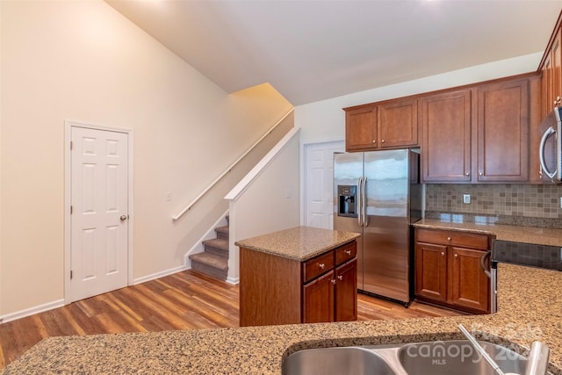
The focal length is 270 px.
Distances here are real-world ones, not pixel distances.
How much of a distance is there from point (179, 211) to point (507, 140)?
163 inches

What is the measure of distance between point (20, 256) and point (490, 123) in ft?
16.3

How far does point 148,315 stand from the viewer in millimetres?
2773

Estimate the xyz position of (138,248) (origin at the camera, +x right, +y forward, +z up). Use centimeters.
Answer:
(-194, 369, -84)

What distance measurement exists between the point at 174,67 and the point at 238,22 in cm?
138

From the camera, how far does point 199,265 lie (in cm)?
408

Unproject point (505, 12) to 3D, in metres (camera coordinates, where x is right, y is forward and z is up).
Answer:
(2.01, 2.42, 1.56)

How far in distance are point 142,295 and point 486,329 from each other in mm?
3473

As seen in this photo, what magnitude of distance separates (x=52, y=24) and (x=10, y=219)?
212 cm

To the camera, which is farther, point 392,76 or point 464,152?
point 392,76

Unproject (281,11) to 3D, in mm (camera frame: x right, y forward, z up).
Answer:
(5, 2949, 1912)

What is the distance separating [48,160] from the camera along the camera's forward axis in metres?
2.93

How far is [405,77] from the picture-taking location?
3512 mm

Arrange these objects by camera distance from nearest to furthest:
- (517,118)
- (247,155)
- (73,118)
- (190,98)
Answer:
(517,118) < (73,118) < (190,98) < (247,155)

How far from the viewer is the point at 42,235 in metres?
2.92

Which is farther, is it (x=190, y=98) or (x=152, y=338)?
(x=190, y=98)

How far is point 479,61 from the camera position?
300 cm

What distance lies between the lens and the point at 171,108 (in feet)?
13.3

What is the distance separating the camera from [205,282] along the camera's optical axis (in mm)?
3672

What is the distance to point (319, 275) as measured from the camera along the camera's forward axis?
1.97 metres

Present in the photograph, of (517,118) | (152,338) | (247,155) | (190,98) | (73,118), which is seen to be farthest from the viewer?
(247,155)

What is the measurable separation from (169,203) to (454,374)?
3928mm
